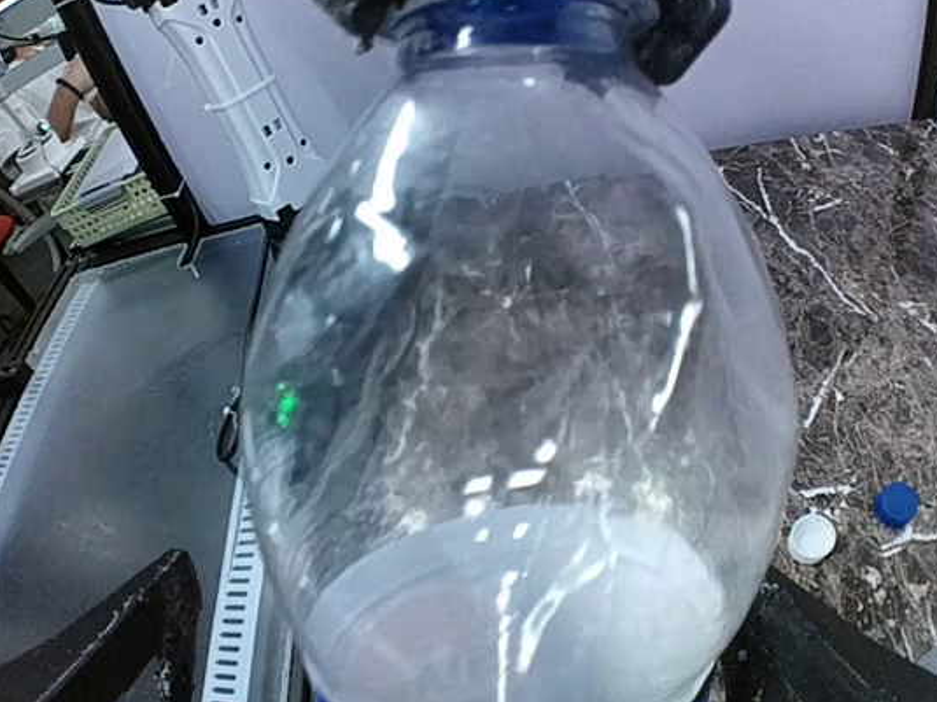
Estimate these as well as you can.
> I'm aiming for the blue cap at [897, 503]: left or right from here?
From what I can see, right.
> How far should you strafe to line up with the white cap at [811, 540] in inches?
About 8.9 in to the right, I think.
> Along the approach vector, what's the offset from the TCP to the white cap at [811, 540] in inches?
6.0 in or so.
